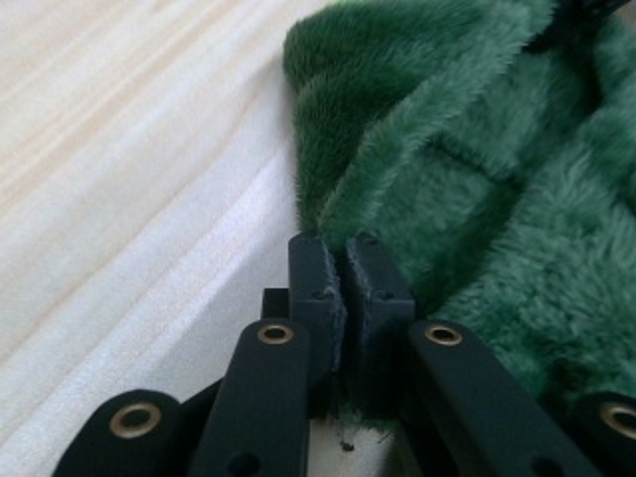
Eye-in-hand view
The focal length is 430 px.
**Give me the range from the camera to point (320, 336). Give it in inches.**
3.0 inches

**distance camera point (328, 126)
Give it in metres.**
0.107 metres

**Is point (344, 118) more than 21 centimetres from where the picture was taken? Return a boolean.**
false

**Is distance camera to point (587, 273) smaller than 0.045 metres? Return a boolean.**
false

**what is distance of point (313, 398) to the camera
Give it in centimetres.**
7.8 centimetres

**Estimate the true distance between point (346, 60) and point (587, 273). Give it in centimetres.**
7.1 centimetres

